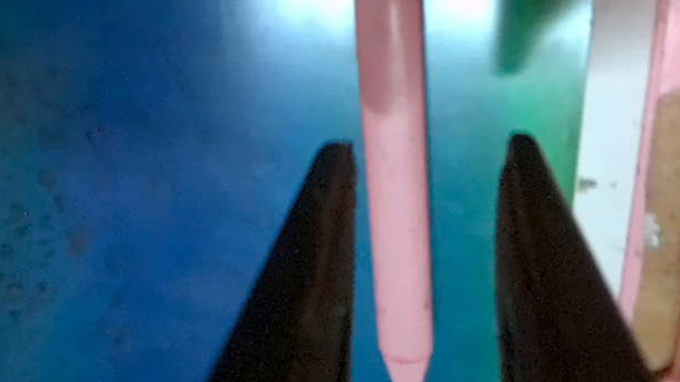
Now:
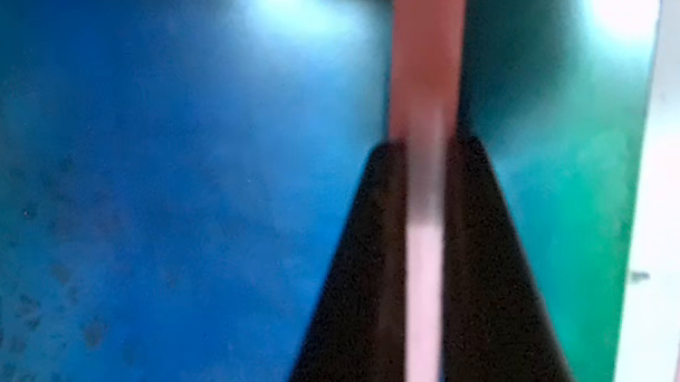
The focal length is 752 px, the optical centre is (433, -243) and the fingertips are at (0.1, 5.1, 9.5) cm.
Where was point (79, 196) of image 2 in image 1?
[68, 104]
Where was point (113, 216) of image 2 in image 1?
[98, 124]
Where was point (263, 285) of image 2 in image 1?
[236, 192]
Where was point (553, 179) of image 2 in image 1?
[507, 86]
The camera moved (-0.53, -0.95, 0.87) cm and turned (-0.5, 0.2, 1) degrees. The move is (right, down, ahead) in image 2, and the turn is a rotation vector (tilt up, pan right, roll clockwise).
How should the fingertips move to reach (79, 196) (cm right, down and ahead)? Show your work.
Match in image 1: (68, 104)
Lens distortion: small
With the camera's turn undone = (68, 104) rotated by (0.5, -0.2, -1) degrees = (72, 103)
Shift in y = 103 - 196 = -93 px
Pixels from centre = 103 - (-243) = 346 px
Depth = (focal length · move down - pixels from centre · move ahead) / shift = (752 · (-0.95) - 346 · 0.87) / (-93) = (-714.4 - 301.02) / (-93) = -1015.42 / (-93) = 10.9 cm
Right of the camera ≈ -5.2 cm
Down from the camera ≈ 5.9 cm
Offset = (right, down, depth) - fingertips = (-5.2, 5.9, 10.9) - (0.1, 5.1, 9.5) = (-5.3, 0.8, 1.4) cm
Between the fingers? no
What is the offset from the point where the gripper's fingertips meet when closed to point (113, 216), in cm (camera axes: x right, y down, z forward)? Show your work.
Match in image 1: (98, 124)
Lens distortion: small
With the camera's turn undone = (98, 124) rotated by (0.5, -0.2, -1) degrees = (103, 122)
Shift in y = 122 - 216 = -94 px
Pixels from centre = 122 - (-243) = 365 px
Depth = (focal length · move down - pixels from centre · move ahead) / shift = (752 · (-0.95) - 365 · 0.87) / (-94) = (-714.4 - 317.55) / (-94) = -1031.95 / (-94) = 11.0 cm
Right of the camera ≈ -4.7 cm
Down from the camera ≈ 6.3 cm
Offset = (right, down, depth) - fingertips = (-4.7, 6.3, 11.0) - (0.1, 5.1, 9.5) = (-4.8, 1.2, 1.5) cm
Between the fingers? maybe
